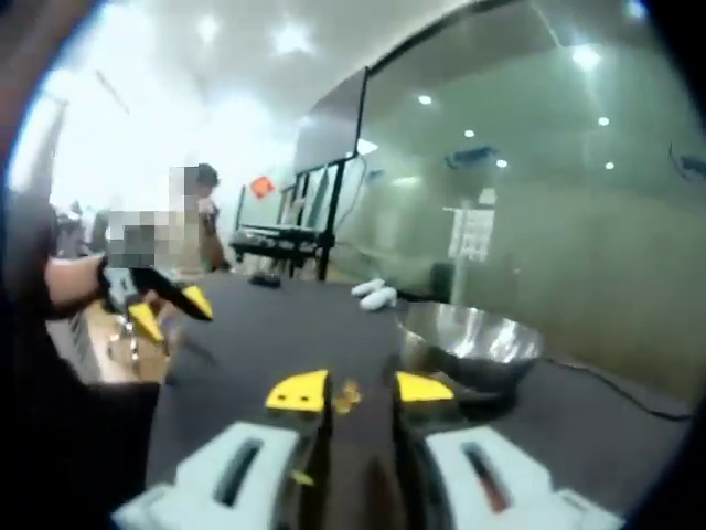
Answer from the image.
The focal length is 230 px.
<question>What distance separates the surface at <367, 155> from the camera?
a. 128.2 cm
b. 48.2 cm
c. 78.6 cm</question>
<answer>a. 128.2 cm</answer>
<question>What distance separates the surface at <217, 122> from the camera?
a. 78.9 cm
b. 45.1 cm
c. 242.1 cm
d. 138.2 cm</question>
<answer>c. 242.1 cm</answer>
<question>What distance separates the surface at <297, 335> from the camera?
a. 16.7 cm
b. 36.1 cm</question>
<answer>b. 36.1 cm</answer>
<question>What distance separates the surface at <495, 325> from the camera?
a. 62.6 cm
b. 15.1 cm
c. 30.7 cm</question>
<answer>c. 30.7 cm</answer>
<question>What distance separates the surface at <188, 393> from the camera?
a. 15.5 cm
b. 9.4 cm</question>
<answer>a. 15.5 cm</answer>
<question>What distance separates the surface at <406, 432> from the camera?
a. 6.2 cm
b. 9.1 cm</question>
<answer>a. 6.2 cm</answer>
